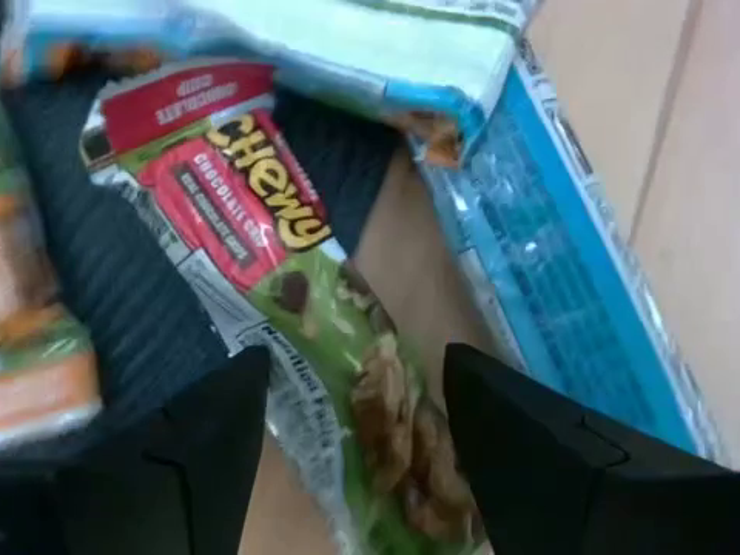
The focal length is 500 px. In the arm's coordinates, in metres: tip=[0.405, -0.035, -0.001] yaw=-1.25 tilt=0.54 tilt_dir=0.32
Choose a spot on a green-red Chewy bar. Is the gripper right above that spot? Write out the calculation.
Green-red Chewy bar: at (285, 301)
Where the gripper would land: (359, 370)
Offset right in the image ≈ -0.015 m
Offset up in the image ≈ 0.012 m
Image right, in the arm's axes = (cos(yaw), sin(yaw)) = (cos(-1.25), sin(-1.25)) = (0.315, -0.949)
Image up, in the arm's axes = (-sin(yaw), cos(yaw)) = (0.949, 0.315)
Move = offset right × image right + offset up × image up = -0.015 × (0.315, -0.949) + 0.012 × (0.949, 0.315) = (0.007, 0.018) m
New position = tip + move = (0.405, -0.035) + (0.007, 0.018) = (0.412, -0.017) m
Length of the move = √(0.007² + 0.018²) = 0.019 m
Lined up (within 0.02 m)? 0.019 < 0.02, so yes
